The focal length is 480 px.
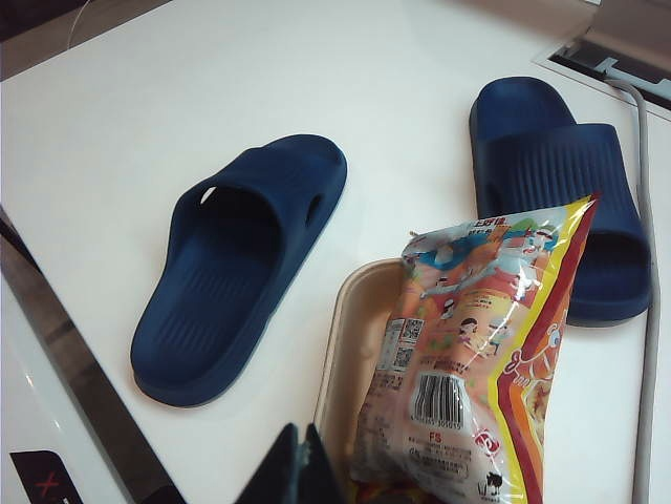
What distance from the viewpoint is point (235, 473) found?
321mm

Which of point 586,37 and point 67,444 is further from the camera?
point 586,37

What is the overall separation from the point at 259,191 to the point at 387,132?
204 millimetres

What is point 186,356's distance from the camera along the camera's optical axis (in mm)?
352

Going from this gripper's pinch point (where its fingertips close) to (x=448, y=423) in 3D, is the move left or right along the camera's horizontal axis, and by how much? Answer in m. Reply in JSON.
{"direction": "right", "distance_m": 0.058}

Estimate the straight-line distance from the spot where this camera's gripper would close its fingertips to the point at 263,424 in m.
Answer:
0.263

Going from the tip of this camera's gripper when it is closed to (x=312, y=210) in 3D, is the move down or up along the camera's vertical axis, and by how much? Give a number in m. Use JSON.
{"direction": "up", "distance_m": 0.072}

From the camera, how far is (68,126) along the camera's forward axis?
1.883 ft

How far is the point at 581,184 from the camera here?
362mm

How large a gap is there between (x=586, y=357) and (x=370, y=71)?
405 mm

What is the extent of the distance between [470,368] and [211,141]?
41.0 centimetres

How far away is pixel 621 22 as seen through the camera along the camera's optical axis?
566 millimetres

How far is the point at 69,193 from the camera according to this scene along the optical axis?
1.647ft

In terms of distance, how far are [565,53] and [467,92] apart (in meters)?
0.139

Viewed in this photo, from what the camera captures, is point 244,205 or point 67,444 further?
point 244,205

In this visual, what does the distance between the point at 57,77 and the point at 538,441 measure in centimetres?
70.8

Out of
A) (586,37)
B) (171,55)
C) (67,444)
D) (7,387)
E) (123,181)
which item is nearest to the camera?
(67,444)

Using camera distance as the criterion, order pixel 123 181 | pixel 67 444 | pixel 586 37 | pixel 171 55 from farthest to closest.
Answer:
pixel 171 55 → pixel 586 37 → pixel 123 181 → pixel 67 444

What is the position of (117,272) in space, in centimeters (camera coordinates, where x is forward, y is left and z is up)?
(43.3, 20.2, -2.0)

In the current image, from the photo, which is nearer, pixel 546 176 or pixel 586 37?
pixel 546 176

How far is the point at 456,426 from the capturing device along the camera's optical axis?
0.716 ft

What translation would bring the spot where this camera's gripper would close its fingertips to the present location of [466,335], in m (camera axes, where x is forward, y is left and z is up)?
(0.138, -0.070, -0.005)

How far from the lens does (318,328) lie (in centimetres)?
38.2

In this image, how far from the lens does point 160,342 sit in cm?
35.8

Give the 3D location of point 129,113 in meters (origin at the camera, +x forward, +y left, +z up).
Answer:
(0.578, 0.256, 0.164)

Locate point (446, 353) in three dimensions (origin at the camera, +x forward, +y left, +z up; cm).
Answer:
(23.7, -5.2, -5.1)

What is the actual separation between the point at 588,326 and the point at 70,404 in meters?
0.403
